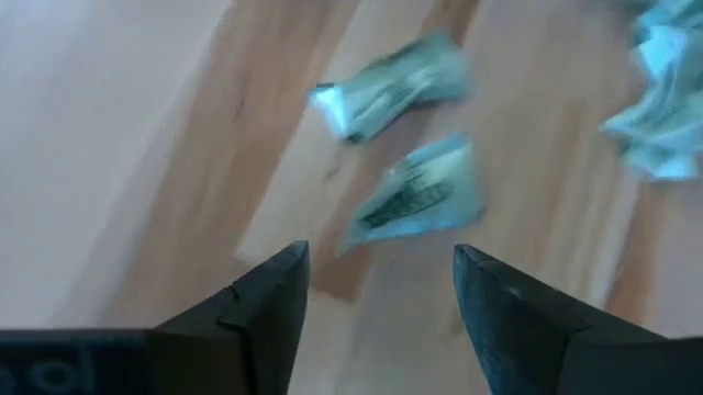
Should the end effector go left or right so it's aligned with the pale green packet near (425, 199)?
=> Right.
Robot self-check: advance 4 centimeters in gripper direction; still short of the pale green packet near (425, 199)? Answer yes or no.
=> no
